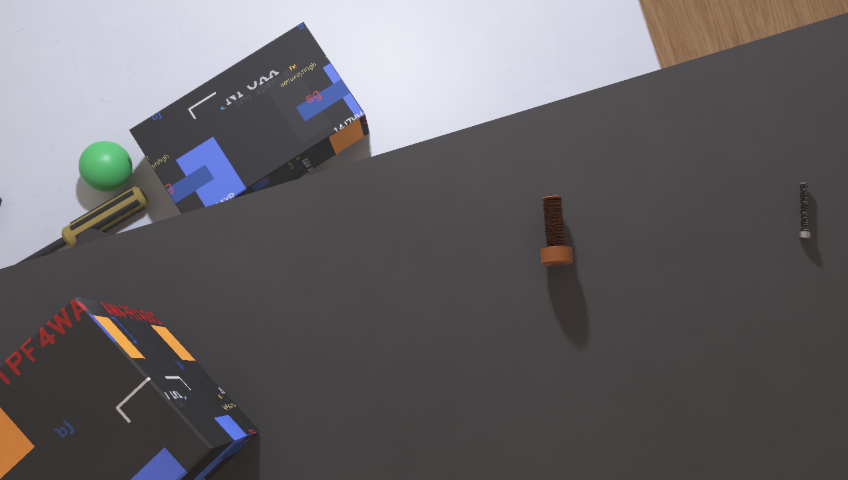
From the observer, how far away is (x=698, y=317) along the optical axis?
35.8cm

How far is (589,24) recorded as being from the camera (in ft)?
2.60

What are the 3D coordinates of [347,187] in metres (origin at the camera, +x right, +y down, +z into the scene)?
(-0.031, -0.021, 0.367)

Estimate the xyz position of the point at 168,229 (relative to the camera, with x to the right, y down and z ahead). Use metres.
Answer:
(-0.104, -0.004, 0.364)

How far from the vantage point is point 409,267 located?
1.187 feet

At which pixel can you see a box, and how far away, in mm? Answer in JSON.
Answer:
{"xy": [253, 124], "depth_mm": 718}

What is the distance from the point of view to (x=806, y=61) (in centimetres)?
37.4

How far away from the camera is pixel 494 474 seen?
350 millimetres

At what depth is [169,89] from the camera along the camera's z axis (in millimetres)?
785

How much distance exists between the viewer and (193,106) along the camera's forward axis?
72.1 centimetres

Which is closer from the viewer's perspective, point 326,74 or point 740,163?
point 740,163

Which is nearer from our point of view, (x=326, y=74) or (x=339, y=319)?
(x=339, y=319)

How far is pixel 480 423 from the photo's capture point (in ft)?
1.16

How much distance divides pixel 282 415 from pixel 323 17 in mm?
515

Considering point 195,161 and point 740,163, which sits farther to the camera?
point 195,161

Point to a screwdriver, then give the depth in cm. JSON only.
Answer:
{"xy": [98, 219], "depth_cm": 74.8}

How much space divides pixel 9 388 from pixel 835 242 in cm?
30.9

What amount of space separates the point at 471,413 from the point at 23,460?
162 mm

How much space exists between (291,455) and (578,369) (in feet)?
0.39
